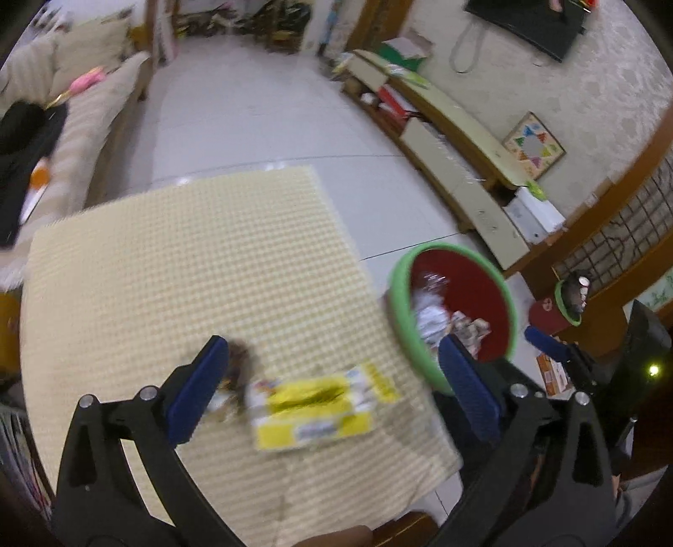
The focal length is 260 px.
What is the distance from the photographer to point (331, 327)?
29.4 centimetres

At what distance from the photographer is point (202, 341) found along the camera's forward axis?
0.790 feet

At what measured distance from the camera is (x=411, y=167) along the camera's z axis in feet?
4.545

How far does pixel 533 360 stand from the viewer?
92.4cm

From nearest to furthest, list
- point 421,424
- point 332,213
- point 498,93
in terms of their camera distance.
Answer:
point 421,424 < point 332,213 < point 498,93

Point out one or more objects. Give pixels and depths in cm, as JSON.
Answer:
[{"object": "dark brown wrapper", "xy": [239, 362], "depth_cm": 23.2}, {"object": "yellow checked tablecloth", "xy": [168, 261], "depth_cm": 27.2}]

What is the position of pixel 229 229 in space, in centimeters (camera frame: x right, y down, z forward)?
(-13.8, -4.6, 32.1)

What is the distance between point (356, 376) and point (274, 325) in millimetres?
104

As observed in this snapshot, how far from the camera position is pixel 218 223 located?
32.1 centimetres

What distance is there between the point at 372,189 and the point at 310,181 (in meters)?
0.810

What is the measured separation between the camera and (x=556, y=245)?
99.2 centimetres

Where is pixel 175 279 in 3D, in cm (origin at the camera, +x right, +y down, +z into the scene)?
(-18.8, 1.7, 26.4)

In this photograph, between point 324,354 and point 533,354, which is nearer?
point 324,354

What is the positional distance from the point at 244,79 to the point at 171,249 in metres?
1.957

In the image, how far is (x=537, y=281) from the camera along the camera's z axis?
3.709ft

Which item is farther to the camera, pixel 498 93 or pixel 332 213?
pixel 498 93

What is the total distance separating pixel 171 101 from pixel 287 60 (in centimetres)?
143.2

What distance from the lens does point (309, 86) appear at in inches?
66.64
